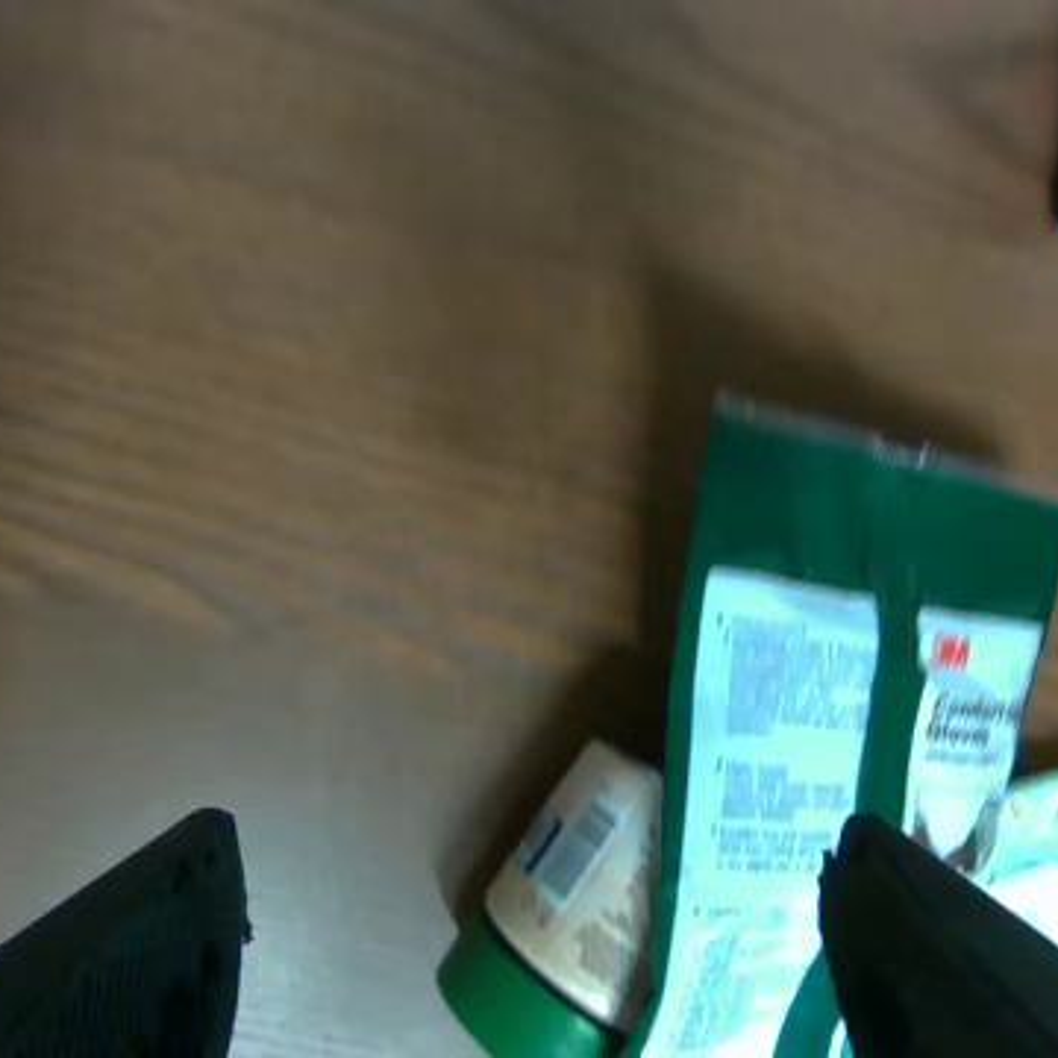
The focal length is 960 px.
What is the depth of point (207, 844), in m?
0.089
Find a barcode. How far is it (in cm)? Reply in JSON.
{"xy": [568, 853], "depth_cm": 25.5}
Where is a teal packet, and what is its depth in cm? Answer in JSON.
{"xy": [877, 556], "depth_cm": 25.6}
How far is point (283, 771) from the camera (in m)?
0.299
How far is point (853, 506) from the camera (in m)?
0.254
